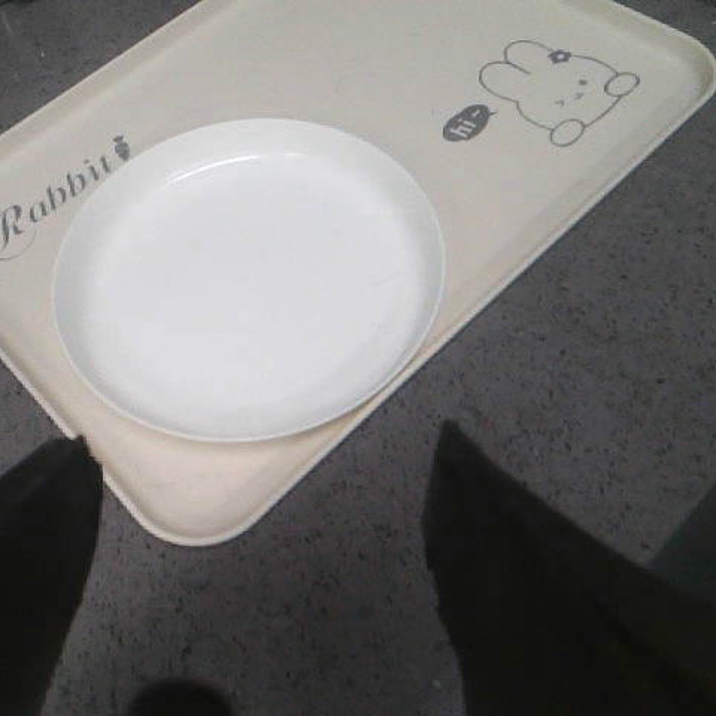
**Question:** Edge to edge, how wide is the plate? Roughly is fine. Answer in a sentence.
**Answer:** I'd estimate 18 cm.

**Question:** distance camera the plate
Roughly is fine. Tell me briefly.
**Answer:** Looks like 36 cm.

